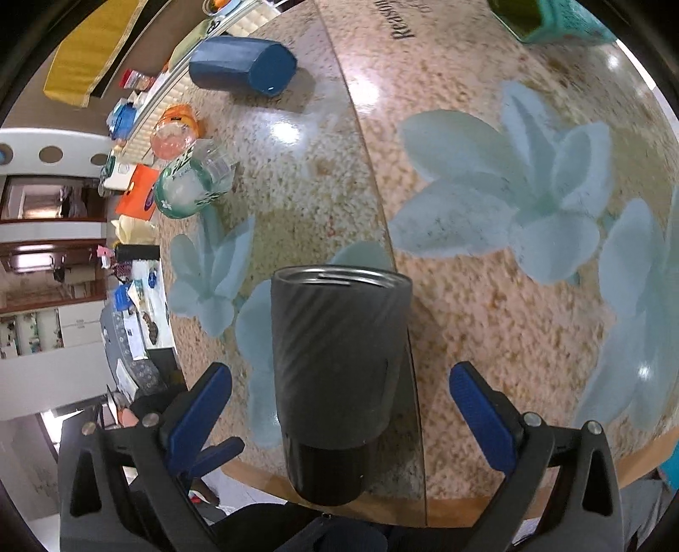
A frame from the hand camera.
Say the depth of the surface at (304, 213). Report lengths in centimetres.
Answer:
19.9 cm.
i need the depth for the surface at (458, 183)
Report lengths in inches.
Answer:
About 5.8 in.
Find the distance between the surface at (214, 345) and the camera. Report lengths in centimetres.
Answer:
The depth is 26.4 cm.
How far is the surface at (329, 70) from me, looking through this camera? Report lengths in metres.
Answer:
Roughly 0.176 m from the viewpoint.
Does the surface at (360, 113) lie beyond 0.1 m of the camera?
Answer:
Yes.
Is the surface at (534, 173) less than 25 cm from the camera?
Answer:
Yes.
